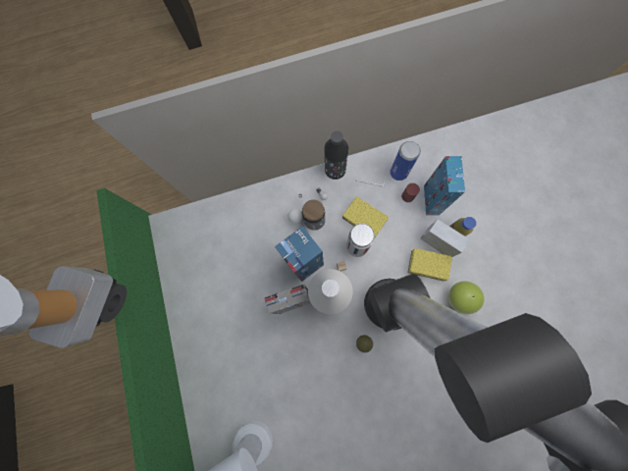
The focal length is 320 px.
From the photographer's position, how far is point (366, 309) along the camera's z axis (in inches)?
31.80

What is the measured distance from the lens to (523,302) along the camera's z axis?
82.5 centimetres

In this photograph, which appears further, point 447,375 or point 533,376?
point 447,375

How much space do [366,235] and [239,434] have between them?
55.5cm

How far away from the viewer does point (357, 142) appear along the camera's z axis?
1367 mm

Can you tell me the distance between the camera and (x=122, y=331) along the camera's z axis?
67.1 cm

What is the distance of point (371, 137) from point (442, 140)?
1.508ft

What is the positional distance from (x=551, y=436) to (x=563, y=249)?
2.203ft

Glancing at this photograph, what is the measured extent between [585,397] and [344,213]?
63.8 centimetres

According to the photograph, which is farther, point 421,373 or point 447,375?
point 421,373

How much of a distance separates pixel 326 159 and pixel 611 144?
83.1cm

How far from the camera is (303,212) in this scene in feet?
2.657

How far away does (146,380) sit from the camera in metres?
0.690

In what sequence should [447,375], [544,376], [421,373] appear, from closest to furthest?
[544,376], [447,375], [421,373]

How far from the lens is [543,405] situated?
30.0 centimetres

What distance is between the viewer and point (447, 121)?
142.7cm

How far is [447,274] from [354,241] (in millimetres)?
273

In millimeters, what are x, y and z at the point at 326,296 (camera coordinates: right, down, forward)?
(22, 109, 567)

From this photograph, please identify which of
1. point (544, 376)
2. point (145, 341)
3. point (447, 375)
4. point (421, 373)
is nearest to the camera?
point (544, 376)

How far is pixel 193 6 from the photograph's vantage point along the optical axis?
1.932m

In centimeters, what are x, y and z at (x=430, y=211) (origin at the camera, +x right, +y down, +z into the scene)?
(31.3, -6.5, 85.8)

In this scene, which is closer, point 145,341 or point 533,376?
point 533,376

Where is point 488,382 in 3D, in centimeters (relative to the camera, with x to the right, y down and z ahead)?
(16.5, 13.9, 30.2)
